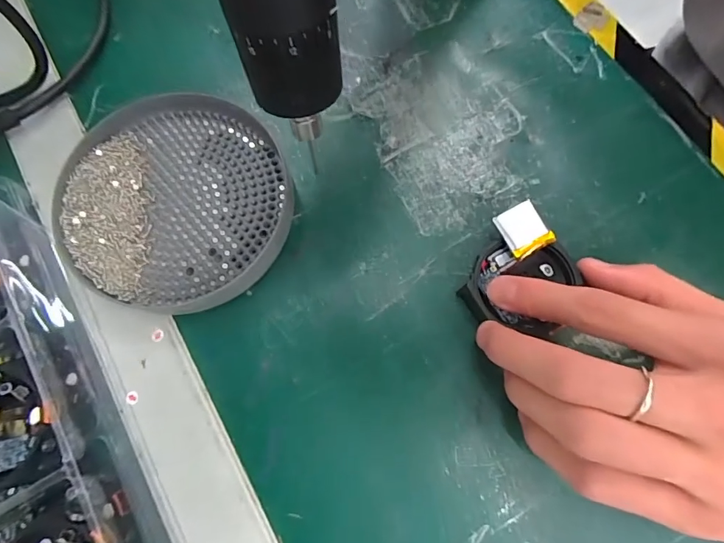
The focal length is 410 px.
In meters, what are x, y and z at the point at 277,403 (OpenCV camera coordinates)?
(-0.040, 0.062, 0.191)

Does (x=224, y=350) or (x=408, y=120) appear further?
(x=408, y=120)

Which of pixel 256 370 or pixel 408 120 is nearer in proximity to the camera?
pixel 256 370

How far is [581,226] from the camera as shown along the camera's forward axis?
0.206 metres

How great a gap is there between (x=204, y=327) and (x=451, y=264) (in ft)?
0.413

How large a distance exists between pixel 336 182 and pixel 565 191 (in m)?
0.120

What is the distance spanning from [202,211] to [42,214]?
92 mm

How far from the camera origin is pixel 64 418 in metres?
0.173

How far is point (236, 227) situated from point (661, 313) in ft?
0.604

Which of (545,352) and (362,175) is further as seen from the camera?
(362,175)

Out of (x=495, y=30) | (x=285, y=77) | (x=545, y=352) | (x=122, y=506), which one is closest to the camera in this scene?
(x=285, y=77)

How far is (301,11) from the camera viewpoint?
118 mm

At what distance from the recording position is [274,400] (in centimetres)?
19.1

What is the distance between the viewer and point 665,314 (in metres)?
0.144

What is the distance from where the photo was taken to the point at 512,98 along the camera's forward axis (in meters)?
0.226

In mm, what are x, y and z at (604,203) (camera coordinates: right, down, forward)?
(124, -35, 208)

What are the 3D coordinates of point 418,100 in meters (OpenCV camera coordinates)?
(0.032, -0.097, 0.229)

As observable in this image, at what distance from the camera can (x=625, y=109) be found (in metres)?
0.223

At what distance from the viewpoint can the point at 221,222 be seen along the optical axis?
8.11 inches

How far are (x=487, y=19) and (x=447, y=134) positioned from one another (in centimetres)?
8.2

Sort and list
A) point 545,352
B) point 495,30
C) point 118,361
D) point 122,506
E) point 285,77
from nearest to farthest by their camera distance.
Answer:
1. point 285,77
2. point 545,352
3. point 122,506
4. point 118,361
5. point 495,30

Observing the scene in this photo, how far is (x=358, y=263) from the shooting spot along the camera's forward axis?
0.206m

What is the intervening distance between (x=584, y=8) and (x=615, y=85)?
55 millimetres
